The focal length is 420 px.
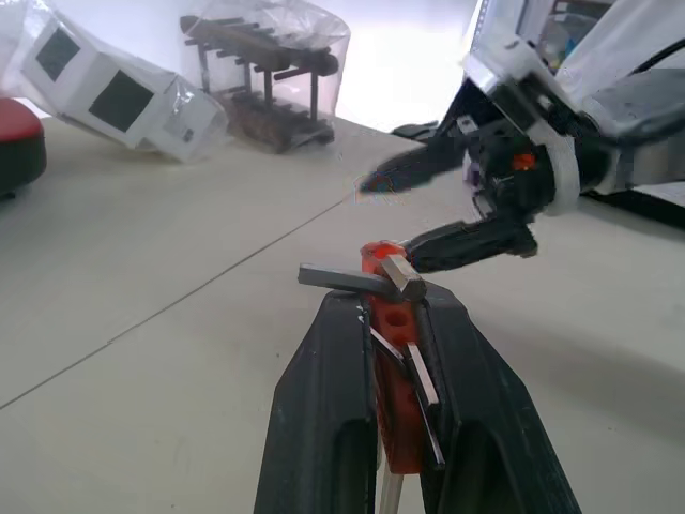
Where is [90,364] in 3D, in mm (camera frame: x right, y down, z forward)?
(-143, 60, 236)

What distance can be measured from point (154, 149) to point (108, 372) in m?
0.32

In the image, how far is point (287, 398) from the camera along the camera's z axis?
6.4 cm

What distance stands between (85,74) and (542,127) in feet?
1.33

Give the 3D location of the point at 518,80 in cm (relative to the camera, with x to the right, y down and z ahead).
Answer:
(8.1, -8.2, 19.1)

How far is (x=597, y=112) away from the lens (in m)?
0.22

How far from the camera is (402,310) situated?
83 millimetres

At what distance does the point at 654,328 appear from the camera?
1.117ft

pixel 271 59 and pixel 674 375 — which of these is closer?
pixel 674 375

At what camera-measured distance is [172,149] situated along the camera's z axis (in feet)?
1.60

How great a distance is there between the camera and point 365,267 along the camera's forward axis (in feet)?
0.33

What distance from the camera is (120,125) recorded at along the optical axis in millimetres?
433

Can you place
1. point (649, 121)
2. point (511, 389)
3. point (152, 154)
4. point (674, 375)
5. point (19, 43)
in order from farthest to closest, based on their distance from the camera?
point (152, 154)
point (19, 43)
point (674, 375)
point (649, 121)
point (511, 389)

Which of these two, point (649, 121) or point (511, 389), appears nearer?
point (511, 389)

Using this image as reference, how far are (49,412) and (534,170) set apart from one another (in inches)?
10.83

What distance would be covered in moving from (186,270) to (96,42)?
268 mm

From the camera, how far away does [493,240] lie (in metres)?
0.23

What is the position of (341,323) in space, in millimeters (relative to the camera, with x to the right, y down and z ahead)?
(0, 11, 74)

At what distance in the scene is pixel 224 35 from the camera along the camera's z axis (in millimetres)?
541

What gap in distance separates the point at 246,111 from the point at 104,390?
437mm

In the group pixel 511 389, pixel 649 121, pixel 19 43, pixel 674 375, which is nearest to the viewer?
pixel 511 389

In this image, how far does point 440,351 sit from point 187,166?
0.48m

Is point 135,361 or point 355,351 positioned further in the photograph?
point 135,361
